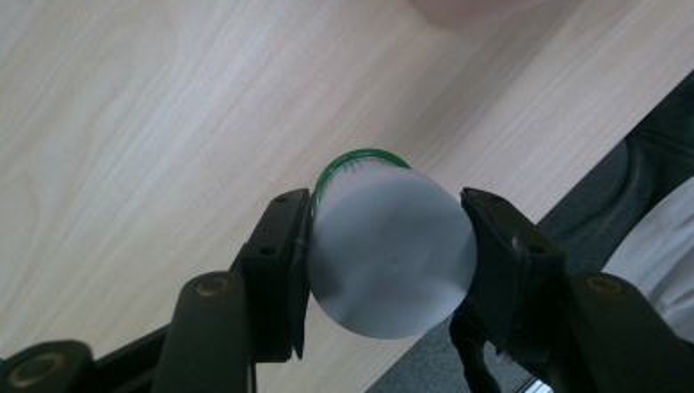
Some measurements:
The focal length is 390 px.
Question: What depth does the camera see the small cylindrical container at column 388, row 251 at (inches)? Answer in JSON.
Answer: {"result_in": 3.5}

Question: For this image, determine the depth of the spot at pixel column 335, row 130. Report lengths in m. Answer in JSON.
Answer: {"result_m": 0.226}

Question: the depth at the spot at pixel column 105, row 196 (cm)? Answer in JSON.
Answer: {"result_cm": 22.2}

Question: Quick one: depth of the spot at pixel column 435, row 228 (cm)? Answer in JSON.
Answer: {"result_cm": 8.8}

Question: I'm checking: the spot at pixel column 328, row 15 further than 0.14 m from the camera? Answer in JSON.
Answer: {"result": true}

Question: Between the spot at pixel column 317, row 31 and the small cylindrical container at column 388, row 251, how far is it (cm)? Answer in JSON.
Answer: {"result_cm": 16.2}

